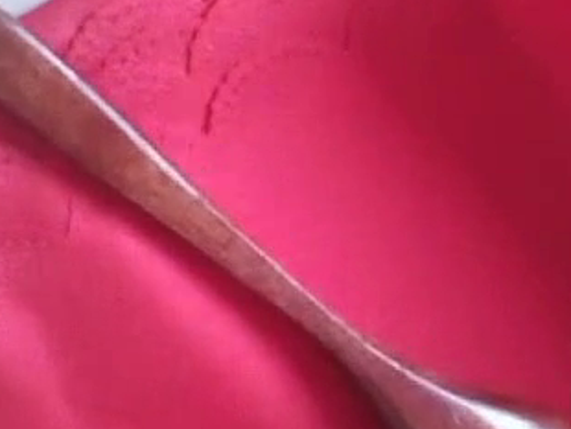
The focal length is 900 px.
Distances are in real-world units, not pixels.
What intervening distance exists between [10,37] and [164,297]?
62mm

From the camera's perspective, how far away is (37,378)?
0.615ft

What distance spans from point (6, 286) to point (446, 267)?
0.093m

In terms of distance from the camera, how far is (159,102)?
0.190 m

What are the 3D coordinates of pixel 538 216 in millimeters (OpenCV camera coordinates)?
(55, 0, 204)

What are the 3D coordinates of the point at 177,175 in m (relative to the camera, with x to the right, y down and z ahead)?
(-0.022, -0.008, 0.186)

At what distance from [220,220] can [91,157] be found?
0.030 m

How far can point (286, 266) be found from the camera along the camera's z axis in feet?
0.643

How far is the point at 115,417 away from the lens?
191mm

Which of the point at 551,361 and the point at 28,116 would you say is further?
the point at 551,361

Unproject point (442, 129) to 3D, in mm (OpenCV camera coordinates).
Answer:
(35, -19, 201)

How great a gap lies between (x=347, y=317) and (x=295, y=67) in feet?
0.180

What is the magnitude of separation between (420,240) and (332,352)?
3.1 cm

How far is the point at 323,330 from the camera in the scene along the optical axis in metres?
0.197

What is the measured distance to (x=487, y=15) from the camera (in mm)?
199

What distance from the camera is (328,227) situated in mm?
197

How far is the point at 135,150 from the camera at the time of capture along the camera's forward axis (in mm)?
183

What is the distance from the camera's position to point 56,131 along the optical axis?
0.181 metres
